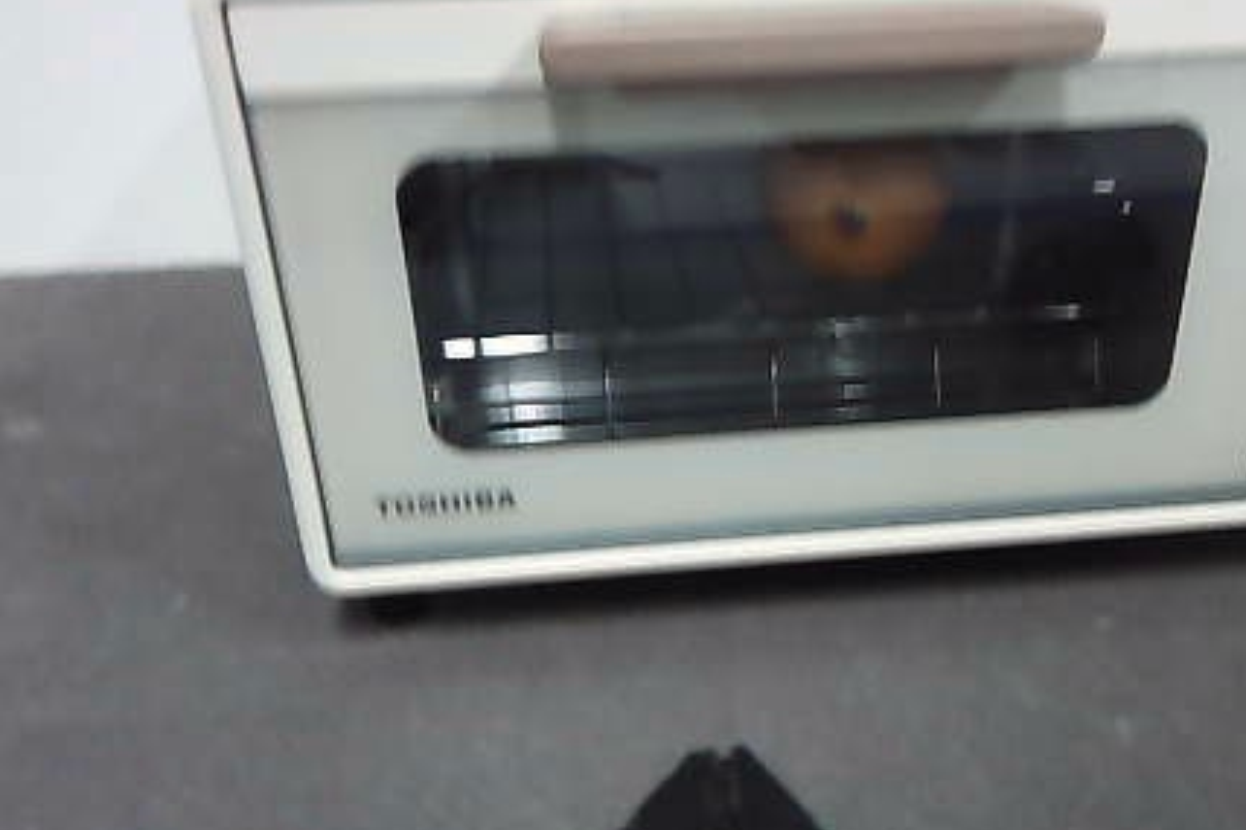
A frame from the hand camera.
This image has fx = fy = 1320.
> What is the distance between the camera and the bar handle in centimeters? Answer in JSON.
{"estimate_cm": 31.3}
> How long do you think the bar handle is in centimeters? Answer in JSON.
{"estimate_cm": 13.5}
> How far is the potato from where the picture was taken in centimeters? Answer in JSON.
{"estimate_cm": 36.2}
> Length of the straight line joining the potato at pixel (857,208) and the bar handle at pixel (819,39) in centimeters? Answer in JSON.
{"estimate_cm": 5.8}
